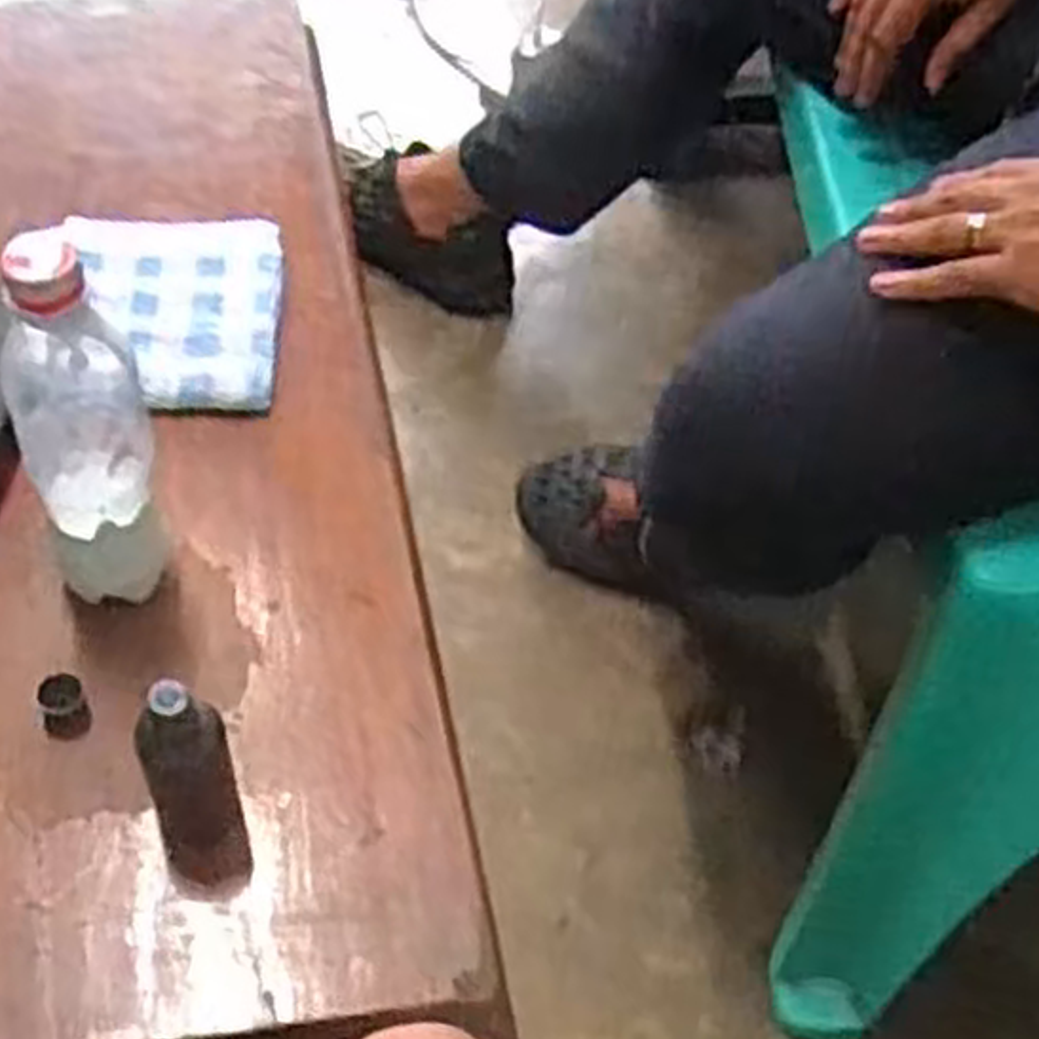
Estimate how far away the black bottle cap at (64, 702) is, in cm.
63.2
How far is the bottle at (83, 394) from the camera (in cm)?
60.4
